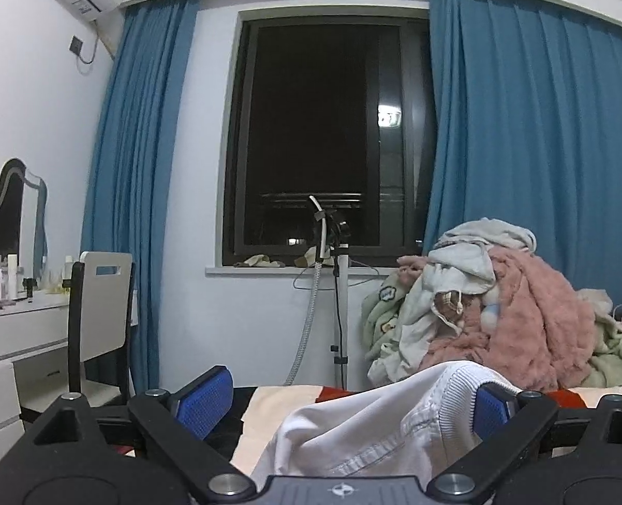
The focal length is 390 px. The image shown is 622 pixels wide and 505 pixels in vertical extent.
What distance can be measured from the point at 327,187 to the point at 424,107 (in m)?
0.68

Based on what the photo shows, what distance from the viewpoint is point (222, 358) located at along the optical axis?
1.81 metres

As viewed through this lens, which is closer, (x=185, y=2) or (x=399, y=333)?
(x=399, y=333)

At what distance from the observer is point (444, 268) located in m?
1.29

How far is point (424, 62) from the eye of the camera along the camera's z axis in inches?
73.03

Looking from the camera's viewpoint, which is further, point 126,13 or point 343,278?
point 126,13

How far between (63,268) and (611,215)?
280.0 cm

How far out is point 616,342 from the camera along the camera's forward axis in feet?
3.52

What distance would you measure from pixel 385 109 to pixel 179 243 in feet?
4.16

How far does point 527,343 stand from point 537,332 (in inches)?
2.43

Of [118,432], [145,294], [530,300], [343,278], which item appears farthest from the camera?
[145,294]

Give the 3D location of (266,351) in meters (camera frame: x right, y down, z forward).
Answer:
(-0.215, 0.468, 1.776)

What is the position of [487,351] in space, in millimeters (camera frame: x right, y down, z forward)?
(570, 317, 1125)

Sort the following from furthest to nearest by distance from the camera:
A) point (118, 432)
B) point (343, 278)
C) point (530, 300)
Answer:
point (343, 278) > point (530, 300) > point (118, 432)

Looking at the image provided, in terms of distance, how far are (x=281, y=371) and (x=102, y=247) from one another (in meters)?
1.12

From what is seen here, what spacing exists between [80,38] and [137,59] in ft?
1.27

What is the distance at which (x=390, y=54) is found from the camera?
189.5 centimetres

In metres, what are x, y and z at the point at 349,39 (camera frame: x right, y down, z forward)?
(0.188, -1.213, 1.922)

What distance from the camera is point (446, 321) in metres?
1.20

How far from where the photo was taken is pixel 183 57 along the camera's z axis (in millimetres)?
1851

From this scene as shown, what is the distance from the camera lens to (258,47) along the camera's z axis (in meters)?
1.96

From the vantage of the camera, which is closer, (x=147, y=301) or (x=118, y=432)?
(x=118, y=432)

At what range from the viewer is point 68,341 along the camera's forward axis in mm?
1015
